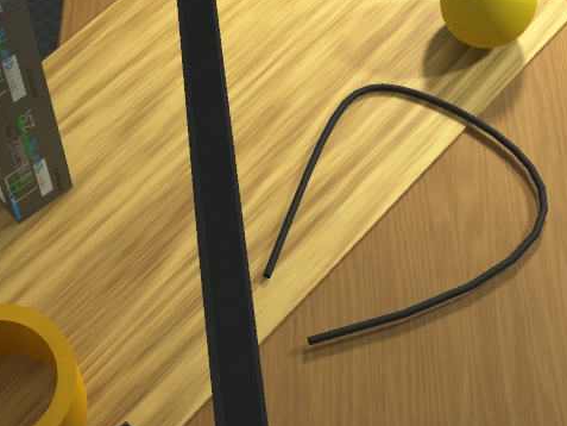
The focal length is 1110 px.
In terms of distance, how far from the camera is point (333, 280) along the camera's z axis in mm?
709

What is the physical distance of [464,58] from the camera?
803mm

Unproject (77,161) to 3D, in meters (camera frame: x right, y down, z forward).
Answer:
(-0.140, -0.035, 0.749)

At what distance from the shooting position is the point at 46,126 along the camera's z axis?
2.200 ft

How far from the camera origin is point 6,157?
2.172 feet

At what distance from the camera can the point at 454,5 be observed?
769mm

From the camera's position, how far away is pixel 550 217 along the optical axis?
73.7cm

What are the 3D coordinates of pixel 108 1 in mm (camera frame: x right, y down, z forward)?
(-132, -159, 829)

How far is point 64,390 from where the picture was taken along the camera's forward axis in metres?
0.610

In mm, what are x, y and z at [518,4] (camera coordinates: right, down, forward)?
(159, -141, 759)

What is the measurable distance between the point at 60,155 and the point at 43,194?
0.108 ft

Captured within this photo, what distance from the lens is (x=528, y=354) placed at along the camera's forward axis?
0.685 metres

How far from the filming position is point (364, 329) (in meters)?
0.685
